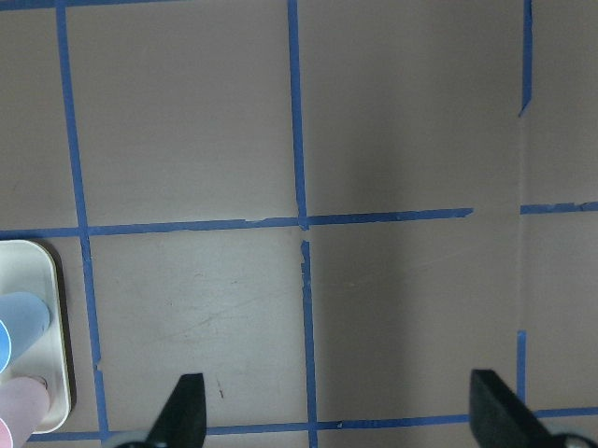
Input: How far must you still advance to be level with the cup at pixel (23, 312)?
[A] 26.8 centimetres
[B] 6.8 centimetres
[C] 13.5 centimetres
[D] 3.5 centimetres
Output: [A] 26.8 centimetres
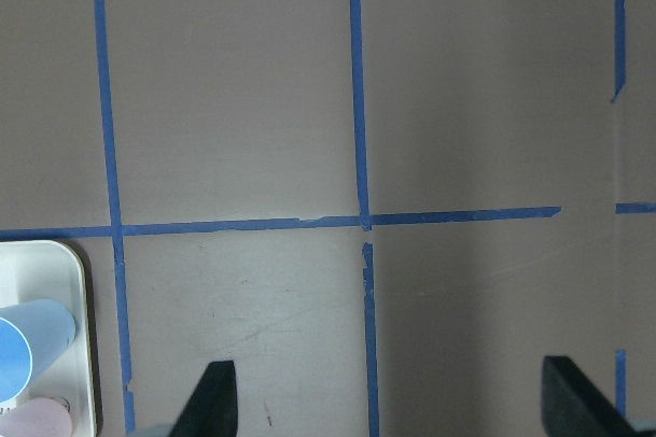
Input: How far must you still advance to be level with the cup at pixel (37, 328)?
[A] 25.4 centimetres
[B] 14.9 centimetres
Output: [A] 25.4 centimetres
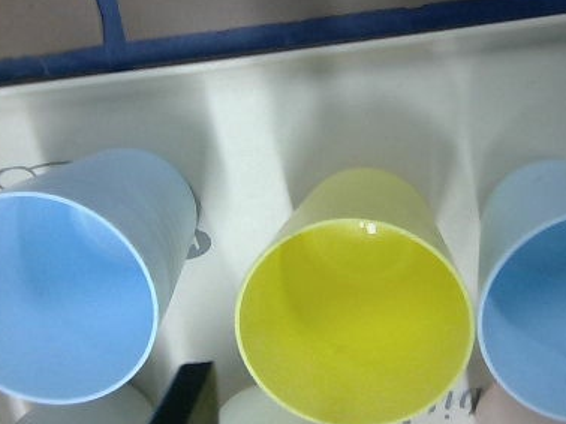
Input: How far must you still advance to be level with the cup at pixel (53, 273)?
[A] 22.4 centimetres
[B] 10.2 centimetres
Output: [B] 10.2 centimetres
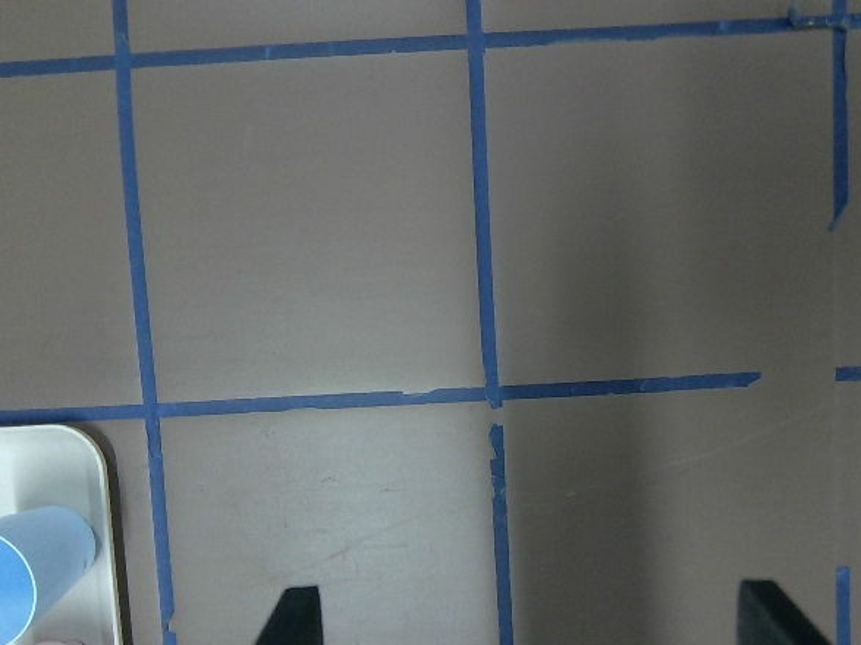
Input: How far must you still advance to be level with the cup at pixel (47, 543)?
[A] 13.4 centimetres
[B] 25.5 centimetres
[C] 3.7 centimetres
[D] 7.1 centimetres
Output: [B] 25.5 centimetres
